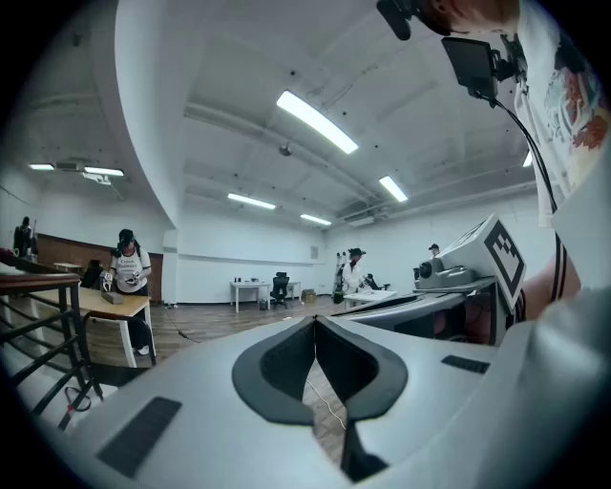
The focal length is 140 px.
Prompt: Let me know the depth of the spot at column 258, row 192.
Response: It's 379 centimetres away.

Prompt: how far is it the spot at column 426, row 209 to the spot at column 258, row 192
Response: That's roughly 482 centimetres.

Prompt: Tell me the distance between the camera and the spot at column 183, row 309.
Response: Roughly 289 centimetres.

Prompt: Compared with the spot at column 249, row 261, is the spot at column 226, row 173 farther from the camera? Reply YES or NO.
Response: NO.

